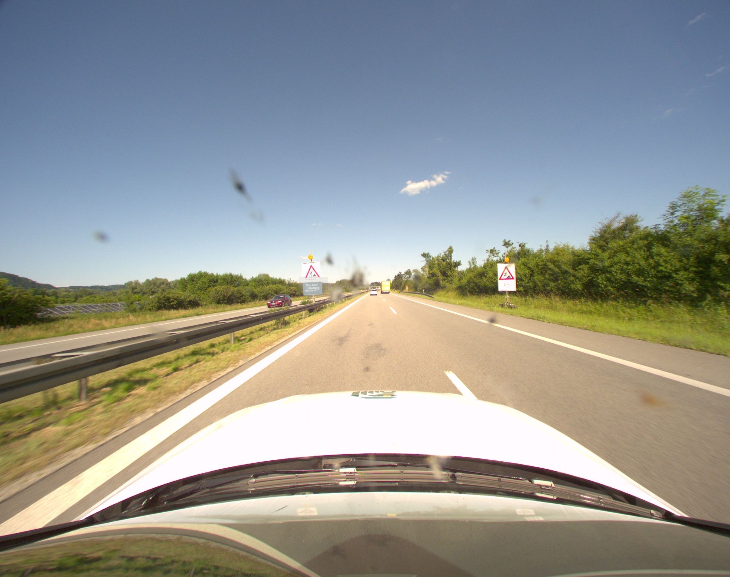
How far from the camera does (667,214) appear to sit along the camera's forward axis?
12.2m

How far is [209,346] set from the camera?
7.37 m

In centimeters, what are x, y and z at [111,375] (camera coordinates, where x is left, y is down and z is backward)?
(469, 159, -495)

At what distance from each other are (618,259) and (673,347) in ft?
29.3

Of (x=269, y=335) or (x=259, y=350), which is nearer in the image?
(x=259, y=350)

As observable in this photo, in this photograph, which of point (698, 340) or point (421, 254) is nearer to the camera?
point (698, 340)

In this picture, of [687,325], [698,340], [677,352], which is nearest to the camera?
[677,352]

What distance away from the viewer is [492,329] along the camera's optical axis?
9.78 m

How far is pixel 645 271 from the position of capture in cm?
1217

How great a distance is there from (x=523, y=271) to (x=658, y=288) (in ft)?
36.8

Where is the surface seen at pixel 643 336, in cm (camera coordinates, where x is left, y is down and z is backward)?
(-801, 144, -802)

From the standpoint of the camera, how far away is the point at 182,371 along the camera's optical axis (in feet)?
16.9

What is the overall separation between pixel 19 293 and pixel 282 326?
23.8m

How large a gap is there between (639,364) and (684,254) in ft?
33.4

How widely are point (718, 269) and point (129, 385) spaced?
56.0ft

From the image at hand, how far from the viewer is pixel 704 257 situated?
34.0 feet

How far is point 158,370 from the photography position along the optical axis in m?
5.07

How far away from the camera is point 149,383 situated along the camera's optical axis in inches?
170

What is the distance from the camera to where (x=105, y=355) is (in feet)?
12.5

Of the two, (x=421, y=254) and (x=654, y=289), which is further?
(x=421, y=254)

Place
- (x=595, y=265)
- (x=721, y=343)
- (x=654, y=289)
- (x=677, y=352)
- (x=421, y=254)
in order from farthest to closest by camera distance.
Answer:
1. (x=421, y=254)
2. (x=595, y=265)
3. (x=654, y=289)
4. (x=721, y=343)
5. (x=677, y=352)

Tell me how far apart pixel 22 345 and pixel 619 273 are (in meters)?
26.0

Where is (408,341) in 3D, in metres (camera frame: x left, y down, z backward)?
(-1.09, 1.52, -7.71)
